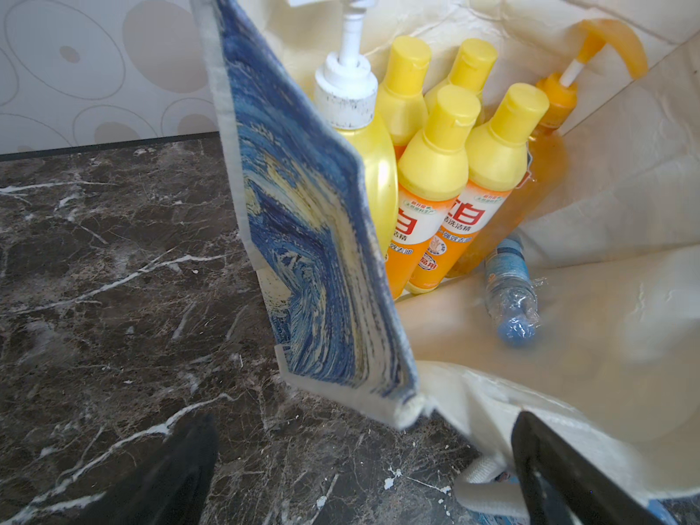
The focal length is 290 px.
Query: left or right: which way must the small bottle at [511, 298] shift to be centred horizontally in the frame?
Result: left
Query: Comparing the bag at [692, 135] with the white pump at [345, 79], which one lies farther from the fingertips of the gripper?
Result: the bag
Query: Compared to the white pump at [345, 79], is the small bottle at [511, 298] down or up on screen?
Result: down
